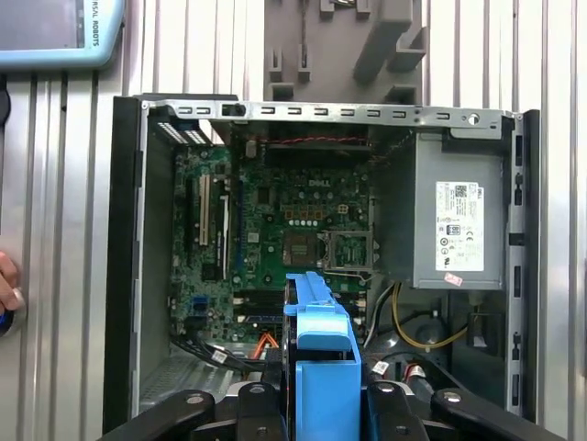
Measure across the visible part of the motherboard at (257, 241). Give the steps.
True span ≈ 24.4 cm
Endpoints: (174, 239), (373, 246)
Span in pixels = √((373 − 174)² + (246 − 239)²) = 199 px
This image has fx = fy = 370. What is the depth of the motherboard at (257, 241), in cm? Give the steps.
Depth = focal length × true span / span in pixels = 370 × 24.4 / 199 = 45.4 cm
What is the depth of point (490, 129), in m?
0.306
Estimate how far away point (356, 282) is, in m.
0.452
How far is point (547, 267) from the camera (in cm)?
47.7
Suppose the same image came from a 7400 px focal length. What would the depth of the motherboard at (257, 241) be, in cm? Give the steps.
Depth = focal length × true span / span in pixels = 7400 × 24.4 / 199 = 907.3 cm
